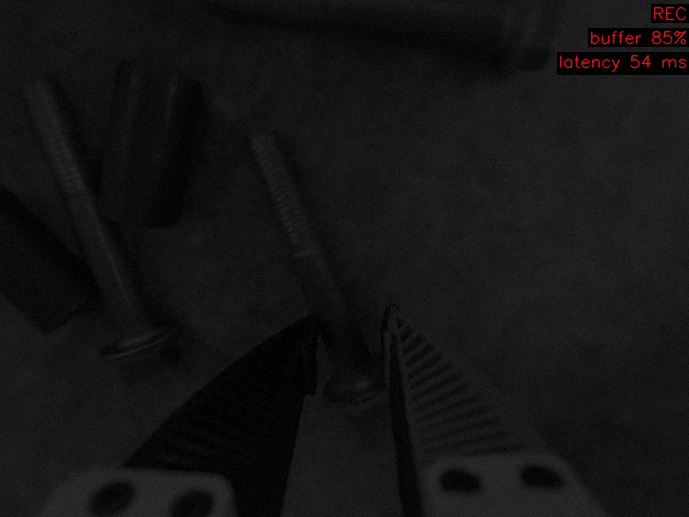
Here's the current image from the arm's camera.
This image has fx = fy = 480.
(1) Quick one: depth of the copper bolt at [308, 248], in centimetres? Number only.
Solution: 12
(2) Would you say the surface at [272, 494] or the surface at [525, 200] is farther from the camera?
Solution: surface at [525, 200]
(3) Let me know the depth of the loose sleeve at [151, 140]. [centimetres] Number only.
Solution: 11
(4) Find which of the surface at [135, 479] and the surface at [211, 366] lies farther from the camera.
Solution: surface at [211, 366]
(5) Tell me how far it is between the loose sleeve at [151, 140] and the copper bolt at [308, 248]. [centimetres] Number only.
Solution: 4
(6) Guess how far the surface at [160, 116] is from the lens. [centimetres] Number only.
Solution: 11
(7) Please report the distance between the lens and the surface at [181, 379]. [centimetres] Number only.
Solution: 14
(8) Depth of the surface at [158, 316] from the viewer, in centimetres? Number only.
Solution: 14
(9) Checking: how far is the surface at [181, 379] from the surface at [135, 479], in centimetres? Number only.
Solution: 7
